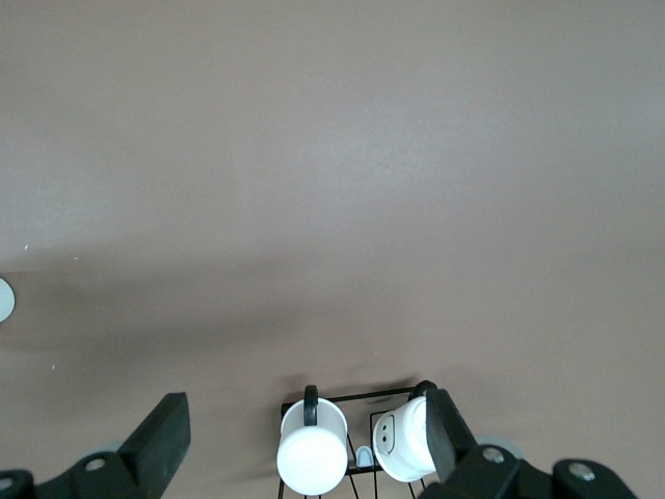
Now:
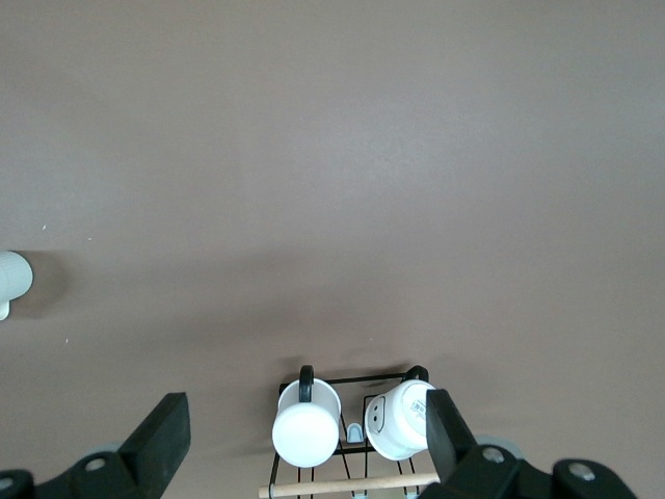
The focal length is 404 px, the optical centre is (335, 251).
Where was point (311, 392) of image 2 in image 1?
[316, 414]
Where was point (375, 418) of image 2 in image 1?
[384, 438]
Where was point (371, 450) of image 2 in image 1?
[380, 470]
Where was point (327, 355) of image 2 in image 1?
[331, 371]
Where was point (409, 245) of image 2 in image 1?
[413, 255]
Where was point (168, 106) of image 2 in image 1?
[156, 116]
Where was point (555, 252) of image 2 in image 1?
[562, 256]
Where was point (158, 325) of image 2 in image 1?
[151, 347]
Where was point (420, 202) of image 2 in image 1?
[422, 209]
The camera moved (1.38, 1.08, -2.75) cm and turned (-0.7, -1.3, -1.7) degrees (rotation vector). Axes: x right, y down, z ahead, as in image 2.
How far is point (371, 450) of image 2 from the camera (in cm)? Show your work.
Match in image 1: (380, 470)
Lens distortion: small
With the camera's turn undone = (380, 470) rotated by (0.7, 1.3, 1.7) degrees = (383, 466)
Shift in y = 466 - 450 = 16 px
Pixels from centre = 466 - 251 = 215 px
Depth = (focal length * move down - pixels from centre * move ahead) / shift = (404 * 1.08 - 215 * (-2.75)) / 16 = (436.32 - (-591.25)) / 16 = 1027.57 / 16 = 64.2 cm
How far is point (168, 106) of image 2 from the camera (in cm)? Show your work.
Match in image 1: (156, 116)
Lens distortion: small
With the camera's turn undone = (156, 116) rotated by (0.7, 1.3, 1.7) degrees = (170, 107)
Shift in x = 170 - 168 = 2 px, too small to triangulate
Estimated depth: about 59.7 cm
